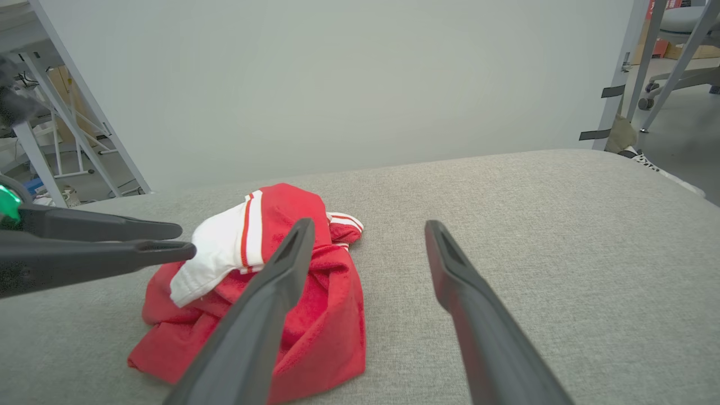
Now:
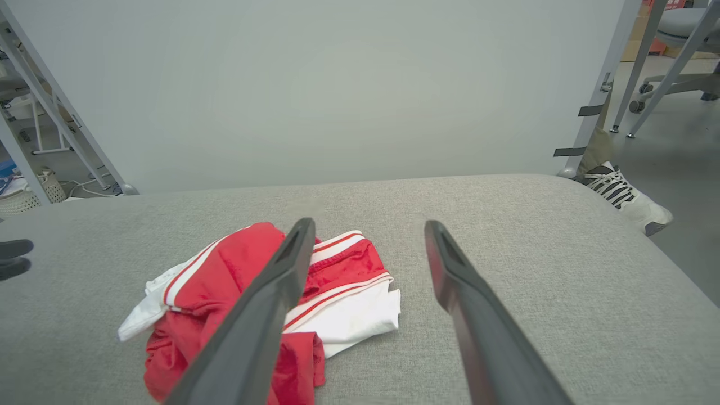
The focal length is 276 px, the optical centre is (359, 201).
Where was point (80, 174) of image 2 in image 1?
[100, 193]
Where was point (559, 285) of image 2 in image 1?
[624, 230]
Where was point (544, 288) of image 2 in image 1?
[609, 233]
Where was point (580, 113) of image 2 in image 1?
[603, 95]
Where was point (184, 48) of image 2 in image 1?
[216, 50]
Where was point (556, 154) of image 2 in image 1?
[581, 137]
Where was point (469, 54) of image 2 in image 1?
[491, 41]
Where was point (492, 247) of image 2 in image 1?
[546, 203]
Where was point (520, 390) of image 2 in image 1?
on the gripper
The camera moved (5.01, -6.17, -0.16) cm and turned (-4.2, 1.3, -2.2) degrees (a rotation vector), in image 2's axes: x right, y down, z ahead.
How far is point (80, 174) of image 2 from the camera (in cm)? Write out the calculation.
In image 1: (100, 193)
Lens distortion: too large to triangulate
Depth ≈ 147.9 cm
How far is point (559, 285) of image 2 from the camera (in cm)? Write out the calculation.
In image 1: (624, 230)
Lens distortion: too large to triangulate
Depth ≈ 25.6 cm
